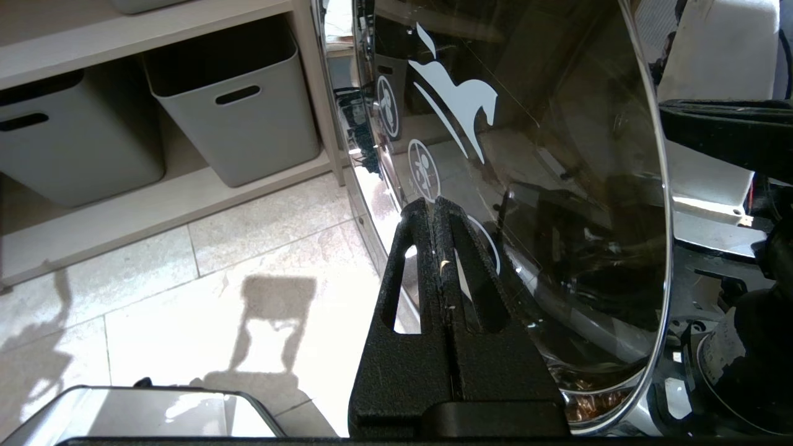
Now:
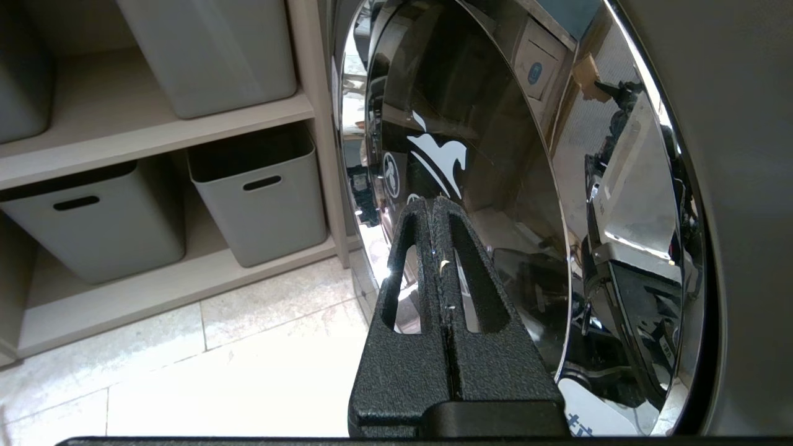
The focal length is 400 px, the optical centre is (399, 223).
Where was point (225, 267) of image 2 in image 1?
[210, 187]
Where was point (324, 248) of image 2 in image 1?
[317, 164]
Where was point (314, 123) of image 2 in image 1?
[293, 18]
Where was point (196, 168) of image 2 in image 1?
[155, 79]
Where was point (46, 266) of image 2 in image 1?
[14, 189]
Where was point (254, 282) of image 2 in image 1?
[244, 202]
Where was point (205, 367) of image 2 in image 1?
[200, 294]
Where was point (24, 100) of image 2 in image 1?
out of view
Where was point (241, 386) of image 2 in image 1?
[239, 313]
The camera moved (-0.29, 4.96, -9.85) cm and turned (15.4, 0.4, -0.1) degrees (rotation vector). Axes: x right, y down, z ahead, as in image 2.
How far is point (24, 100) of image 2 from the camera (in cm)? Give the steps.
Same point in image 1: out of view, so can't triangulate
Estimated depth ≈ 66.0 cm
